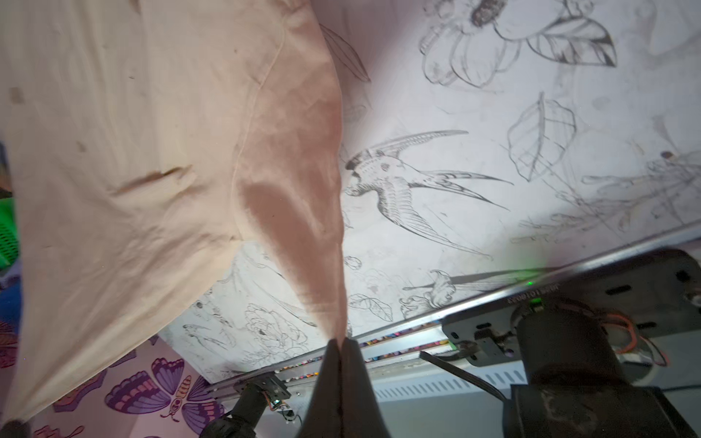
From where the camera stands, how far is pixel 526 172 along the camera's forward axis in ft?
0.635

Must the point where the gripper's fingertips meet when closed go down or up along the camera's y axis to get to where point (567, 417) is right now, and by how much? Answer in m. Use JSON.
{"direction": "down", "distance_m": 0.058}

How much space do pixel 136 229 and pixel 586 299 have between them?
53.3cm

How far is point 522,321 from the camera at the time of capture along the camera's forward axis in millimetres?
224

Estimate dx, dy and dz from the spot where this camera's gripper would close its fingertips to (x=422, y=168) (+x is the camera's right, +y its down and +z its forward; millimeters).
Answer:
(69, -89, 125)

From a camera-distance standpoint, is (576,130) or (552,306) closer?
(576,130)

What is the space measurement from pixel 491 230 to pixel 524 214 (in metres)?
0.028

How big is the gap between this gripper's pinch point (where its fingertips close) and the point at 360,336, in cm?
29.7

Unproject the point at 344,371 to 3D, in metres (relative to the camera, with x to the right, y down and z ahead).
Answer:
(0.000, 0.045, 0.076)

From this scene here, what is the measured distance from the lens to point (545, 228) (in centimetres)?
20.7

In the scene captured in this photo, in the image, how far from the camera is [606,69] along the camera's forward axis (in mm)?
153

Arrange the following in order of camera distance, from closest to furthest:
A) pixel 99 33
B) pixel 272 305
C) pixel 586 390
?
pixel 586 390, pixel 99 33, pixel 272 305

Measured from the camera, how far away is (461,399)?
1.122 ft

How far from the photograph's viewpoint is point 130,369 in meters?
0.687

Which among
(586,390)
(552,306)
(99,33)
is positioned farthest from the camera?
(99,33)

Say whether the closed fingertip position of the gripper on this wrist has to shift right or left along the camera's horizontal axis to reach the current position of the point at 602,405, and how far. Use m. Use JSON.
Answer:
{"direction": "right", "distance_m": 0.146}

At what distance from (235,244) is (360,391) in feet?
1.036

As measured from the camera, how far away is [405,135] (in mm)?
213

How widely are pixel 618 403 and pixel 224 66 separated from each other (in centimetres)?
35.3

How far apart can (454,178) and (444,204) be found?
0.080 ft

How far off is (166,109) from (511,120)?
1.096 ft

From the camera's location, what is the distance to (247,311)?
454 millimetres

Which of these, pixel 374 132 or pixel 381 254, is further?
pixel 381 254

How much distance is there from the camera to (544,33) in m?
0.155

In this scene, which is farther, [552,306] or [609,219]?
[552,306]

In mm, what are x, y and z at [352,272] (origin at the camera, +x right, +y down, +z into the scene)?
(9, 68, 311)

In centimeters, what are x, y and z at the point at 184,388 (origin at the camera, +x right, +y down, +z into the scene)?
(-48.6, 49.0, 74.5)
